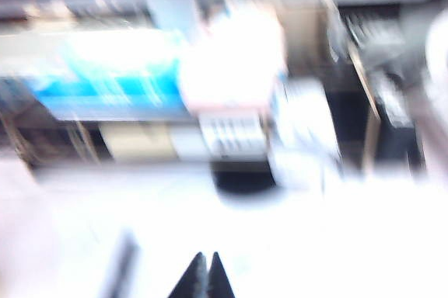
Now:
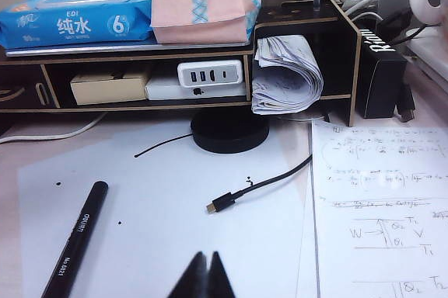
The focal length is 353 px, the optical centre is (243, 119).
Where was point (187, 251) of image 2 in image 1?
out of view
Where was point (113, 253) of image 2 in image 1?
out of view
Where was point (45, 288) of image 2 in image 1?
out of view
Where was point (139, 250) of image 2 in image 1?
out of view
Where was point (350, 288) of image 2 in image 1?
out of view
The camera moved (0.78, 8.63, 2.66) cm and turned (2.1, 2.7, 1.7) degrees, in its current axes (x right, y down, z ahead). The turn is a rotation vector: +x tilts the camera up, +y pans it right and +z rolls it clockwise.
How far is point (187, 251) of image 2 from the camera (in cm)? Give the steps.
In image 1: out of view, so can't triangulate
Estimated depth: about 28.9 cm
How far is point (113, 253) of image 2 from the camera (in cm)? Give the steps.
In image 1: out of view, so can't triangulate
Estimated depth: about 29.4 cm
